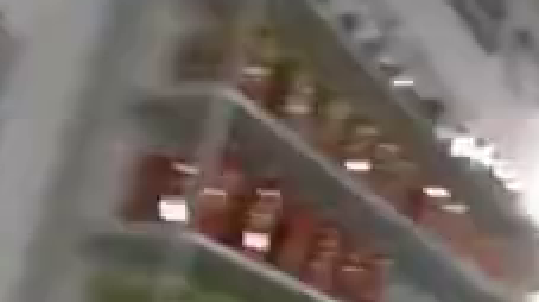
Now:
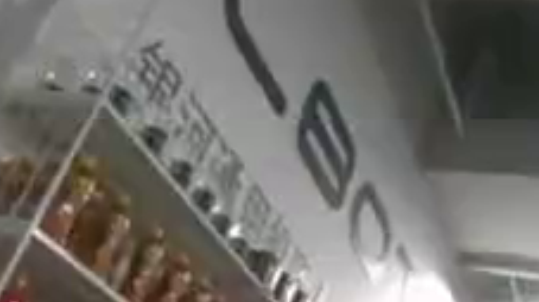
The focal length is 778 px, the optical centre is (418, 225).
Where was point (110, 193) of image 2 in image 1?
[287, 52]
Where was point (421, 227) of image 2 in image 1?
out of view
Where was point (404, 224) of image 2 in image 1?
out of view
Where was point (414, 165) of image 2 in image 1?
out of view
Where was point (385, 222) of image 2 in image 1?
out of view
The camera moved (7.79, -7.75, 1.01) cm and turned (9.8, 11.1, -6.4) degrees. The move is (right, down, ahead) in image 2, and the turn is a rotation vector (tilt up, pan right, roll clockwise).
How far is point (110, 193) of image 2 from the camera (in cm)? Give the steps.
In image 1: (287, 52)
Lens distortion: small
Without the rotation = (287, 52) rotated by (-9.8, -11.1, 6.4) degrees = (144, 160)
Disparity in x = 144 - 110 = 34 px
Pixels from centre = 144 - 418 = -274 px
Depth = (focal length × move right - pixels from centre × move ahead) / disparity = (778 × 7.79 - (-274) × 1.01) / 34 = (6060.62 - (-276.74)) / 34 = 6337.36 / 34 = 186.4 cm
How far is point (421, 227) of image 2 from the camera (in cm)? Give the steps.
In image 1: out of view, so can't triangulate
Depth by eye ≈ 489.4 cm
